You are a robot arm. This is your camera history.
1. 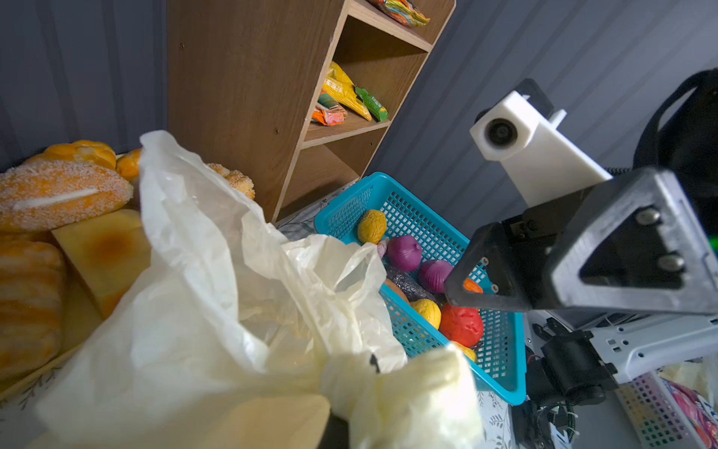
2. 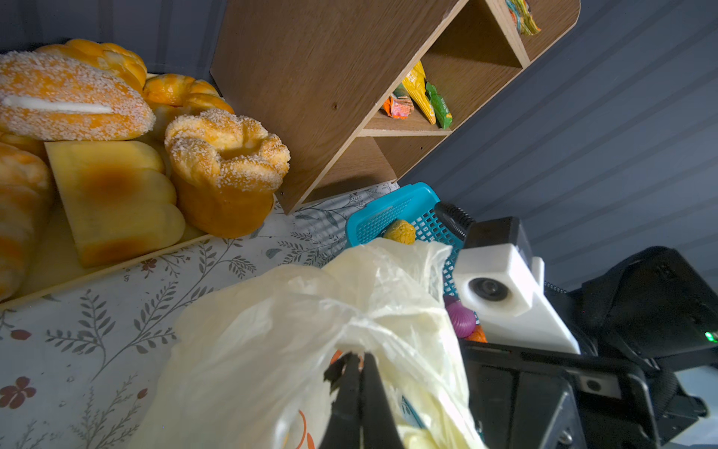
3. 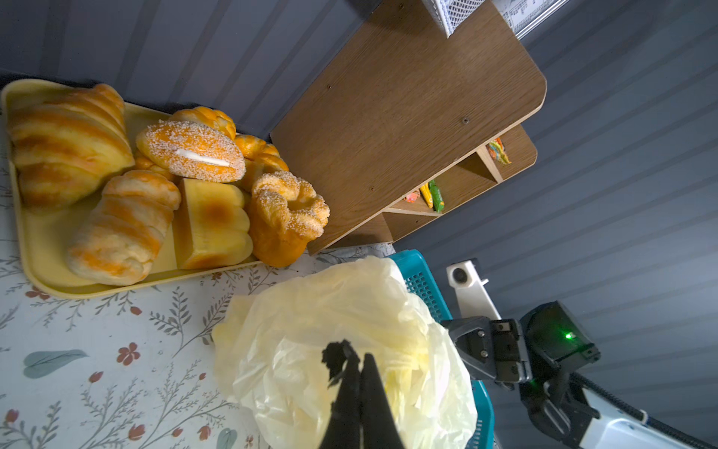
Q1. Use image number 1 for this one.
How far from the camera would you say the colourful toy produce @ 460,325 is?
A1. approx. 410 millimetres

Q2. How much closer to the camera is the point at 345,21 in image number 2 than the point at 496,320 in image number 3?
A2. 84 millimetres

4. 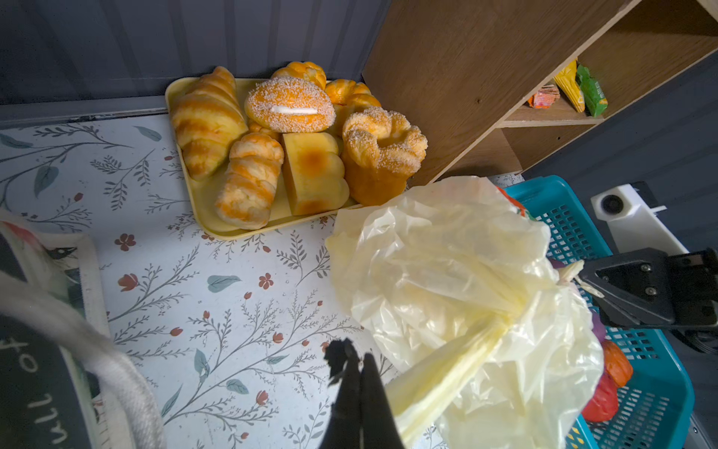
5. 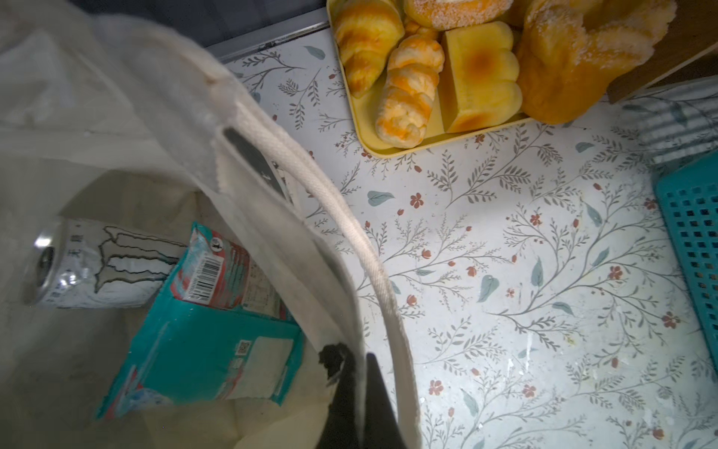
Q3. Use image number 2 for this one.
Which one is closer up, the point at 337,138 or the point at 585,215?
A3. the point at 337,138

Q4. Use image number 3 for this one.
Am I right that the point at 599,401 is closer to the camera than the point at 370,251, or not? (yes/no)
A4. yes

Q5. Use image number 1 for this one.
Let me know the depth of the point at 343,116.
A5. approx. 422 millimetres

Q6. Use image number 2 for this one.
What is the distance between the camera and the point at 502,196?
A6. approx. 576 millimetres

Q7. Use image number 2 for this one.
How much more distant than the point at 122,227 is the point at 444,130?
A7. approx. 265 millimetres

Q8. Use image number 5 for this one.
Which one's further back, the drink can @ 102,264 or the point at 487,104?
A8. the point at 487,104

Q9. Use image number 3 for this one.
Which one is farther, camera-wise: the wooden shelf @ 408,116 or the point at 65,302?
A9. the wooden shelf @ 408,116

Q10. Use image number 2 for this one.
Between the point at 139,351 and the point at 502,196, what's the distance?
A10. approx. 649 millimetres

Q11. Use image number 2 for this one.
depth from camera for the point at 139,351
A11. approx. 217 millimetres

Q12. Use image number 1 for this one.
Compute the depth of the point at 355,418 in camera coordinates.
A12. approx. 65 millimetres

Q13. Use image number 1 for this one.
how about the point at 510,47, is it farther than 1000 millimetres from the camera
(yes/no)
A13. no

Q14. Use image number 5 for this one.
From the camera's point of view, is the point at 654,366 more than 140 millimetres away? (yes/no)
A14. yes

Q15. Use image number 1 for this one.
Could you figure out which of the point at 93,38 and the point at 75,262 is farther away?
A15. the point at 93,38

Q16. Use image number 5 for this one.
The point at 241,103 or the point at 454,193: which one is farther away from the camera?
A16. the point at 454,193

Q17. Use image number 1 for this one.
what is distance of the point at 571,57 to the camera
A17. approx. 477 millimetres

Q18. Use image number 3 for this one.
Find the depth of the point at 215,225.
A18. approx. 292 millimetres

